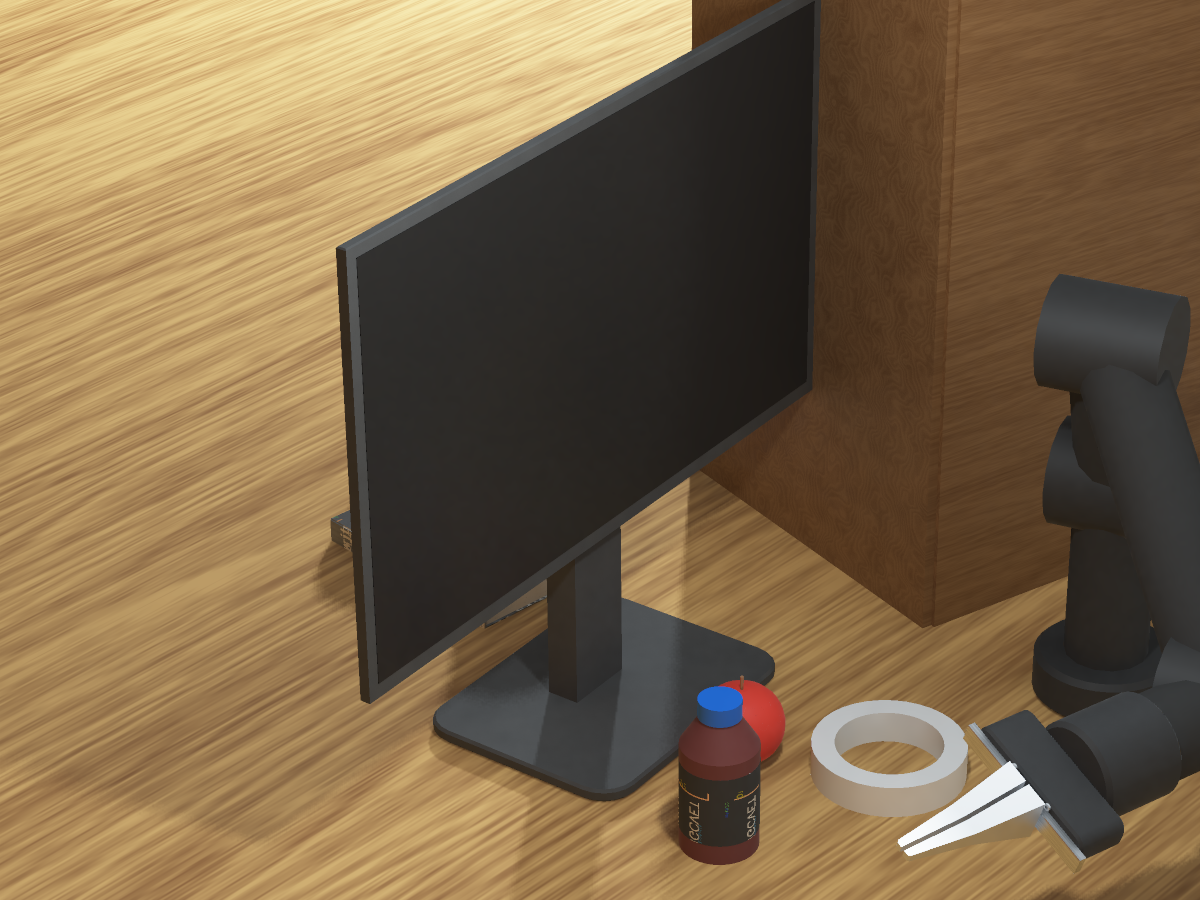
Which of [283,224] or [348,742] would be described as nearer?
[348,742]

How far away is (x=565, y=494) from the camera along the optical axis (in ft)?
7.47

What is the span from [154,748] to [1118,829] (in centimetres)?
70.9

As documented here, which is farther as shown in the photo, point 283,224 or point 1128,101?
point 283,224

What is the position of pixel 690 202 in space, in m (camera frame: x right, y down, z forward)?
(0.062, -0.171, 2.303)

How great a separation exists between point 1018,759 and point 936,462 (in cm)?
40.8

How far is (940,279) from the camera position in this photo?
92.51 inches

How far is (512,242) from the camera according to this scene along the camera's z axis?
2138 millimetres

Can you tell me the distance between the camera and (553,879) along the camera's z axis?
2220mm

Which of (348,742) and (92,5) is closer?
(348,742)

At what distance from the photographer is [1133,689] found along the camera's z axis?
7.728 feet

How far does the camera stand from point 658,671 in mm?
2423

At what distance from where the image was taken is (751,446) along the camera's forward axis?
2623 millimetres

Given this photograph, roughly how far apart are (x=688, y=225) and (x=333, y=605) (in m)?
0.44

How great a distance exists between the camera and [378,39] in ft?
11.53

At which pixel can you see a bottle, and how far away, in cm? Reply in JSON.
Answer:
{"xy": [719, 781], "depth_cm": 219.9}

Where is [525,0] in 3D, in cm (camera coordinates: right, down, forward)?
(-8.0, -48.6, 360.8)

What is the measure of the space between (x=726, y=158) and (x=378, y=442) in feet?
1.28
